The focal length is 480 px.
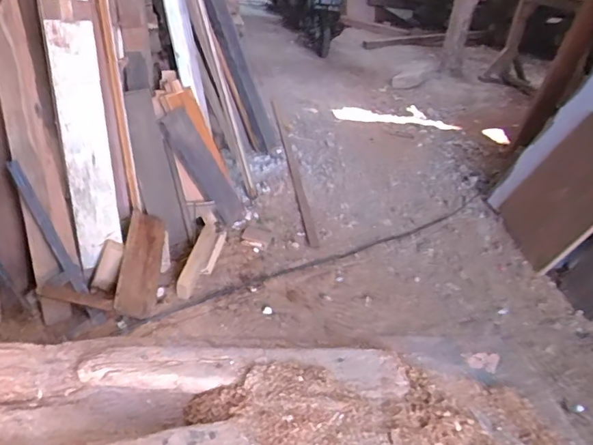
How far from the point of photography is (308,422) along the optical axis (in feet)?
1.141

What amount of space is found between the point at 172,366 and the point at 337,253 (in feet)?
4.651

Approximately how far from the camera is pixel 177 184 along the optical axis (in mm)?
1728

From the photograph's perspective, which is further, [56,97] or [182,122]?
[182,122]

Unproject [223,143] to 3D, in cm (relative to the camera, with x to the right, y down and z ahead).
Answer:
(-35.1, -37.8, 227.7)

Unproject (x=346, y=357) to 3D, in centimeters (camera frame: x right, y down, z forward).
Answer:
(4.3, 11.6, 41.0)

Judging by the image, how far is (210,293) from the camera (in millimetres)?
1468

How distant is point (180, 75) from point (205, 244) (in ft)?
2.166

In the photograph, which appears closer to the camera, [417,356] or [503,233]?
[417,356]

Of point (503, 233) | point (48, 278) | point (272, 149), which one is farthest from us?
point (272, 149)

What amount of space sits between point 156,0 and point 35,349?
1.943 metres

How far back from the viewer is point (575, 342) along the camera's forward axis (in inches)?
58.07

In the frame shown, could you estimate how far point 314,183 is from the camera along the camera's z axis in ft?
7.462

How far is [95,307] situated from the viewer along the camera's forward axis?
4.221ft

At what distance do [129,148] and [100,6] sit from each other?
46.3 centimetres

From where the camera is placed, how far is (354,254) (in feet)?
5.765

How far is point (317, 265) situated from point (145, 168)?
0.701 metres

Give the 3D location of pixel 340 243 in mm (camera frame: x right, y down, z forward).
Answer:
(171, 81, 1843)

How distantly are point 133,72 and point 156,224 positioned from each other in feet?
1.897

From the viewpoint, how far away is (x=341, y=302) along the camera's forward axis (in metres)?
1.578

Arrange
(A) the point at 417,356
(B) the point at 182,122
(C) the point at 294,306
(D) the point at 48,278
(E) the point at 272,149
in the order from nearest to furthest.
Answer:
(A) the point at 417,356
(D) the point at 48,278
(C) the point at 294,306
(B) the point at 182,122
(E) the point at 272,149

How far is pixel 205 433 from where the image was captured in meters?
0.336

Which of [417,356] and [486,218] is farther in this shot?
[486,218]
